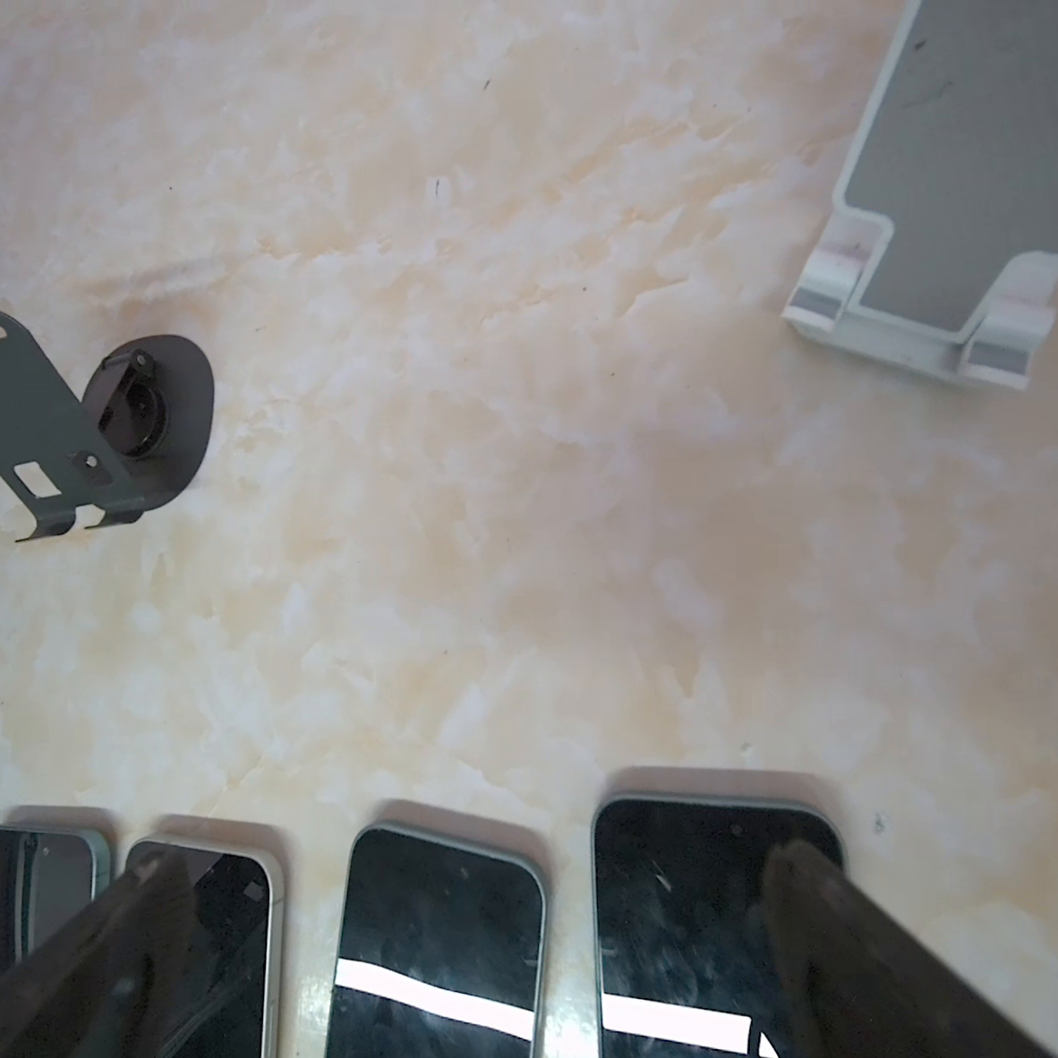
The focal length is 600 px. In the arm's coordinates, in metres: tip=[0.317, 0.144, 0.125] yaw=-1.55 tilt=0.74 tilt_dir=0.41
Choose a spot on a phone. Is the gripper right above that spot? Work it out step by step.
Phone: pixel (439, 968)
Spot straight below the gripper: (578, 772)
Gap right in the picture ≈ -0.046 m
Gap up in the picture ≈ -0.057 m
Picture right, in the arm's axes = (cos(yaw), sin(yaw)) = (cos(-1.55), sin(-1.55)) = (0.021, -1.000)
Picture up, in the arm's axes = (-sin(yaw), cos(yaw)) = (1.000, 0.021)
Move = gap right × picture right + gap up × picture up = -0.046 × (0.021, -1.000) + (-0.057) × (1.000, 0.021) = (-0.058, 0.045) m
Goal = tip + move = (0.317, 0.144) + (-0.058, 0.045) = (0.259, 0.189) m
Length of the move = √((-0.058)² + 0.045²) = 0.073 m
Lined up (within 0.02 m)? 0.073 ≥ 0.02, so no
